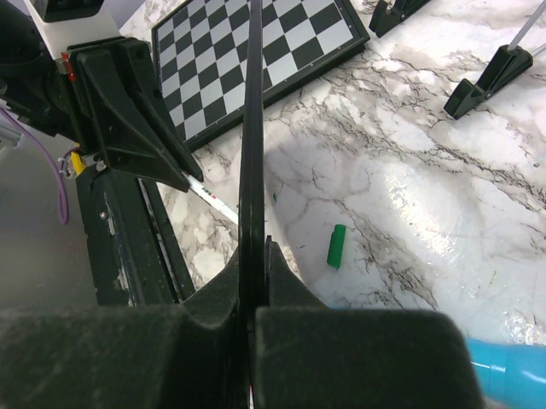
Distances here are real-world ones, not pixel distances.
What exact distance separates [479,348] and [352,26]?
0.344 meters

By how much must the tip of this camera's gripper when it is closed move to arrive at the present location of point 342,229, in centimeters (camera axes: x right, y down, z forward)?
(7.1, 0.3, 17.7)

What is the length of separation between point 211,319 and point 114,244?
485 mm

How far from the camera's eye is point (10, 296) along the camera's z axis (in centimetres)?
59.9

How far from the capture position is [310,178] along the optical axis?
369 millimetres

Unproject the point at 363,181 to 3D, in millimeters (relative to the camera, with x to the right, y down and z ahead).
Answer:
(88, -25, 338)

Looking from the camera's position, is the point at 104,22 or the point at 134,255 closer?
the point at 104,22

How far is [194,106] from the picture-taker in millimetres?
476

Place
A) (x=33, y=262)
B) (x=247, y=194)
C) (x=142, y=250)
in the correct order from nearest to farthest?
(x=247, y=194) < (x=142, y=250) < (x=33, y=262)

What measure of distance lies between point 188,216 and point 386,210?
10.02 inches

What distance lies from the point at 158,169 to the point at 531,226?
305 mm

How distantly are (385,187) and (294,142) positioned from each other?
0.123 meters

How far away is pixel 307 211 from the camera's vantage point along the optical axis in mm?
358

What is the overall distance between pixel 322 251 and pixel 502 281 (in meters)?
0.152

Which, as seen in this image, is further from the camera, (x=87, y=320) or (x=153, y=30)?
(x=153, y=30)

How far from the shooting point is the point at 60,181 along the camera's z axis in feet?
2.084

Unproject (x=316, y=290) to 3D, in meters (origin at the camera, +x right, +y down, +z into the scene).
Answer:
(0.040, 0.082, 0.325)

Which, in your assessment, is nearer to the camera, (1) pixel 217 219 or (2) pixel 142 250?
(1) pixel 217 219

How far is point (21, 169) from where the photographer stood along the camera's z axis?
2.464 ft

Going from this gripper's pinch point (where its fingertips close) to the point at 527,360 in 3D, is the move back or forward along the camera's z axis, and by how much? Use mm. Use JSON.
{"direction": "forward", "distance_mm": 57}

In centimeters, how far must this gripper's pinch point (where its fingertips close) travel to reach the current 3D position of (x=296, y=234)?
20.9

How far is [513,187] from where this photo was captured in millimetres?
271

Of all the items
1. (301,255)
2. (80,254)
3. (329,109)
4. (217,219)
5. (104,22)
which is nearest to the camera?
(104,22)

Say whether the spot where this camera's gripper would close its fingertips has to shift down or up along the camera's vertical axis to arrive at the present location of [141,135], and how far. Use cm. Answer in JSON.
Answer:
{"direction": "up", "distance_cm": 7.6}

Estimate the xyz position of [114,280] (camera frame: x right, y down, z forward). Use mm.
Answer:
(-228, 106, 472)

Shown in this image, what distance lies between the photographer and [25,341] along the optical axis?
0.033 meters

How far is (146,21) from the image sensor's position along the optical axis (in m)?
0.684
